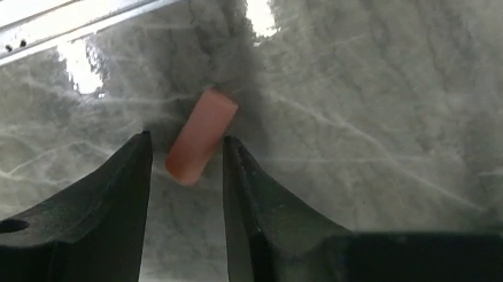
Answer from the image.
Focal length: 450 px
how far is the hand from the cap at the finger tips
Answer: The cap sits 0.9 cm from the gripper's fingertips.
